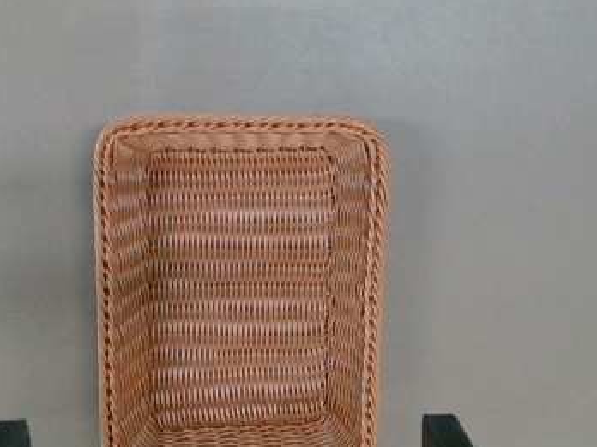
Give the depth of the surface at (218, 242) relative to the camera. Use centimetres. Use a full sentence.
The depth of the surface at (218, 242) is 61.2 centimetres.
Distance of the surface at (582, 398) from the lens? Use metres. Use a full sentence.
The depth of the surface at (582, 398) is 0.672 metres.
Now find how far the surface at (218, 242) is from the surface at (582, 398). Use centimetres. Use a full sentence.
The 3D distance between the surface at (582, 398) and the surface at (218, 242) comes to 39.0 centimetres.
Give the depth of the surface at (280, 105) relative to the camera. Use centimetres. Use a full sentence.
Along the camera's viewing axis, the surface at (280, 105) is 59.4 centimetres out.
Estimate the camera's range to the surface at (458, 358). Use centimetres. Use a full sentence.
The depth of the surface at (458, 358) is 65.4 centimetres.
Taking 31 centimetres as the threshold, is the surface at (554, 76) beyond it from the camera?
Yes
